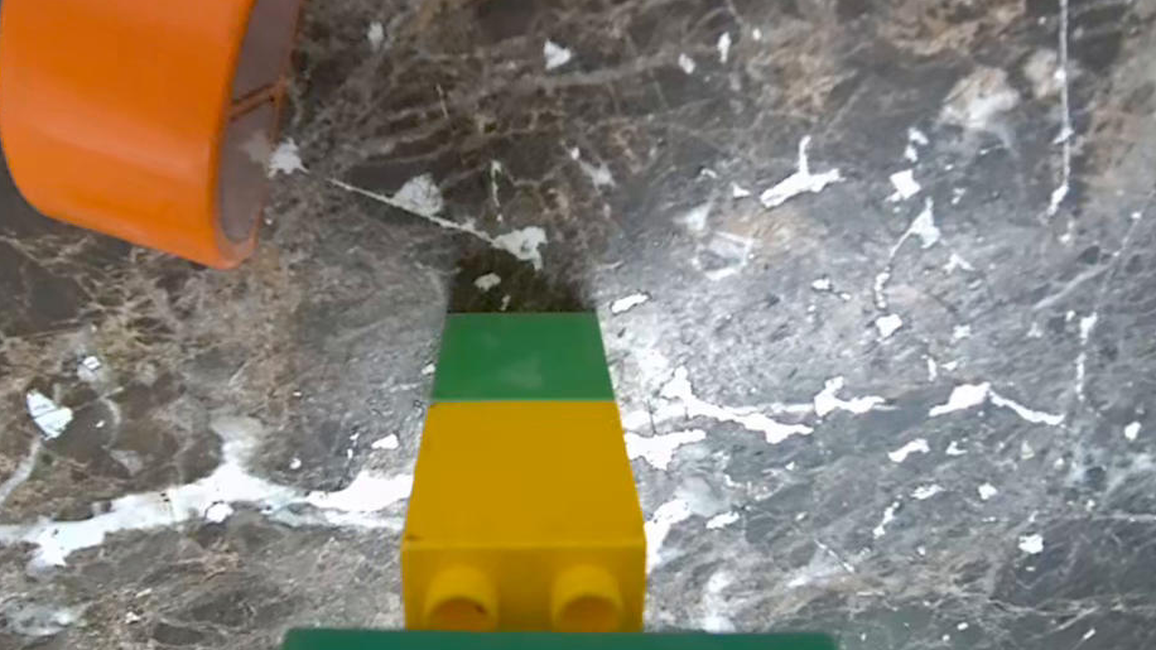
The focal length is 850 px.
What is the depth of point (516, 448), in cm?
12.8
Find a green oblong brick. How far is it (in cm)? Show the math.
Location: (506, 352)
Endpoints: (438, 357), (603, 355)
Size in the image = sqrt((603 - 438)^2 + (357 - 355)^2) = 165 px
Physical size: about 3.0 cm
Distance from the camera = focal length * physical size / size in the image = 850 * 3.0 / 165 = 15.5 cm
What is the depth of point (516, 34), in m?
0.157
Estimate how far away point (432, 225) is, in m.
0.169
